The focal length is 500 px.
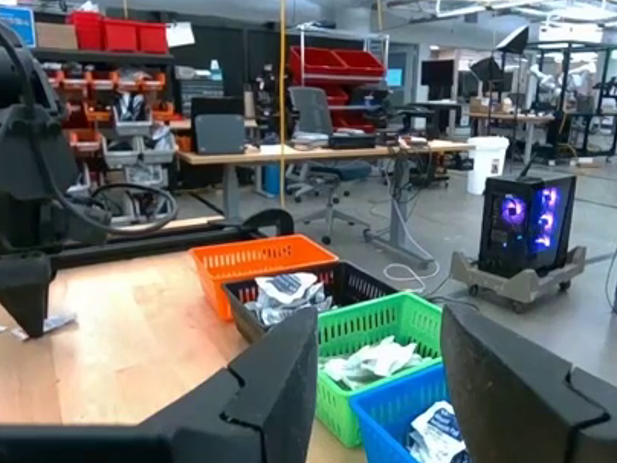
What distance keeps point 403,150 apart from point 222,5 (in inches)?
115.75

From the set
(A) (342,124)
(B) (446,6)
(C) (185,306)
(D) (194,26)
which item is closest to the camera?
(C) (185,306)

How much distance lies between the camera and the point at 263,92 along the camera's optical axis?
3945 millimetres

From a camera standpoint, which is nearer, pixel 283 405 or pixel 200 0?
pixel 283 405

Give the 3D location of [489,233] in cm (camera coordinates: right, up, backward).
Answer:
(87.0, -0.7, -233.7)

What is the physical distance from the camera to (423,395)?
1.123 feet

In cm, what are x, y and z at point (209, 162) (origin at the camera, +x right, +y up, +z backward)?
(-42.3, 29.7, -216.8)

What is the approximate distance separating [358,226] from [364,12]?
2642mm

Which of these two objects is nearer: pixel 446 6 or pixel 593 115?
pixel 593 115

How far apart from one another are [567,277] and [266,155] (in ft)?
5.218

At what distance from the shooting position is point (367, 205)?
12.363 feet

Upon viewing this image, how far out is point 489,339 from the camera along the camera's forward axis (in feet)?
0.271

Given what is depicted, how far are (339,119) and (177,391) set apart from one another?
3.611 meters

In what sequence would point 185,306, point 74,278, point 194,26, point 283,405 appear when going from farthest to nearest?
point 194,26 > point 74,278 > point 185,306 > point 283,405

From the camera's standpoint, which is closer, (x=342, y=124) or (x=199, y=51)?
(x=342, y=124)

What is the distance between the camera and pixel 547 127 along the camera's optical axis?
4.744 m

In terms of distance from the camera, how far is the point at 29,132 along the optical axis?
407 mm

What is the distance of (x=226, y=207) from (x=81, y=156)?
2.484ft

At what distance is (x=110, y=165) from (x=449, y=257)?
1.879 meters

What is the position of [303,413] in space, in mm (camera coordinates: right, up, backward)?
(-1, -30, -82)

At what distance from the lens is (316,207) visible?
351.7 cm

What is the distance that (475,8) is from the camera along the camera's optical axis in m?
4.640

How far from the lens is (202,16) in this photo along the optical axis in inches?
179.45
